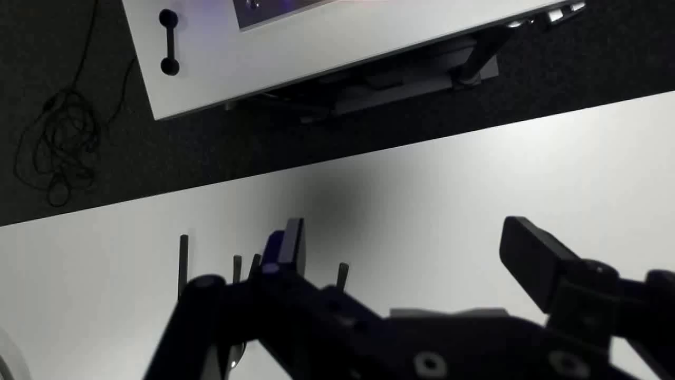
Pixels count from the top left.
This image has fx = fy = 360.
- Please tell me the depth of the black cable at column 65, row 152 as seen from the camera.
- About 1.665 meters
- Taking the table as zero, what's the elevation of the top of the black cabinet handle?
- About 0.022 meters
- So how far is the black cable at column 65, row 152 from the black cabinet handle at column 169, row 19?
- About 1.524 meters
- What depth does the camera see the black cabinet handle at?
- About 0.515 meters
